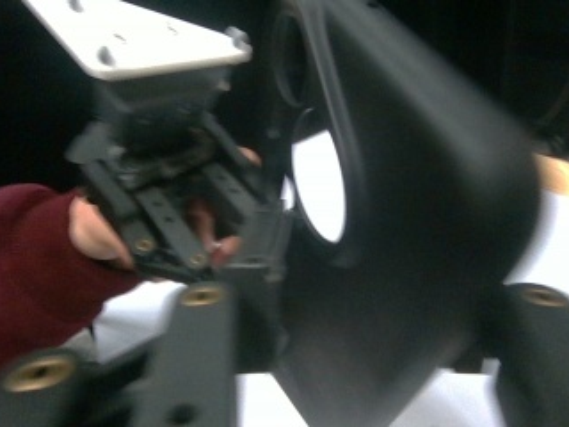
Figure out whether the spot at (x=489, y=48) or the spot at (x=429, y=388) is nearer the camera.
The spot at (x=429, y=388)
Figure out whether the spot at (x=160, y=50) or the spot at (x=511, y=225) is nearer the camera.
The spot at (x=511, y=225)
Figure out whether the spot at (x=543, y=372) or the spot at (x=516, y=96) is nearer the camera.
The spot at (x=543, y=372)
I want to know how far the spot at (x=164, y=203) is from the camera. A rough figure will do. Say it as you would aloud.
Eighteen centimetres
